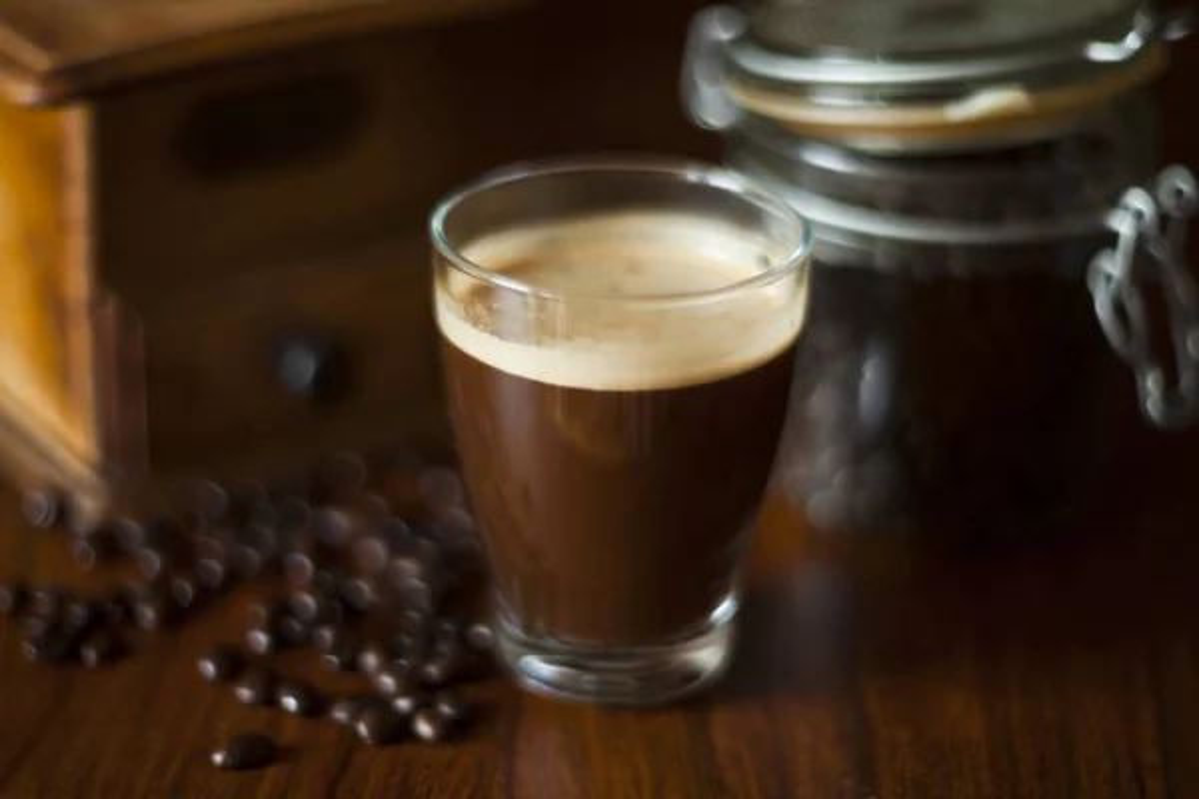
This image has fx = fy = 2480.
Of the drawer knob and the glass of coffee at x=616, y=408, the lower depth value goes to the glass of coffee.
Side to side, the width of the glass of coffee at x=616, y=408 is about 0.06 m.
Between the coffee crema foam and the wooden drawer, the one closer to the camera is the coffee crema foam.
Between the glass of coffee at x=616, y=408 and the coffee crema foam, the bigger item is the glass of coffee.
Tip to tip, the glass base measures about 0.04 m.
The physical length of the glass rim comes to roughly 0.07 m.
